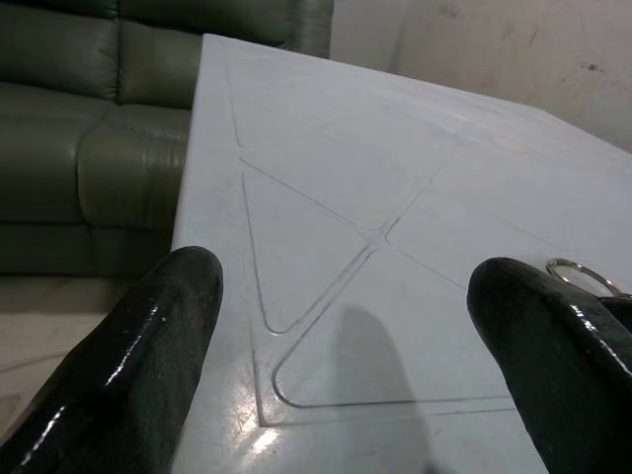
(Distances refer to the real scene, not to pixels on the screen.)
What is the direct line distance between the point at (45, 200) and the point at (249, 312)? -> roughly 89.9 centimeters
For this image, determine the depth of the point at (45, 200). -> 84.1 centimeters or so.
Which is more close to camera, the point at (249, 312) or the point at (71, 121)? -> The point at (249, 312) is closer to the camera.
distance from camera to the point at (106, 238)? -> 94.2 centimeters from the camera.
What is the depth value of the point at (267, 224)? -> It's about 19.8 centimeters away.
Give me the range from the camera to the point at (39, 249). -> 92.2 centimeters from the camera.
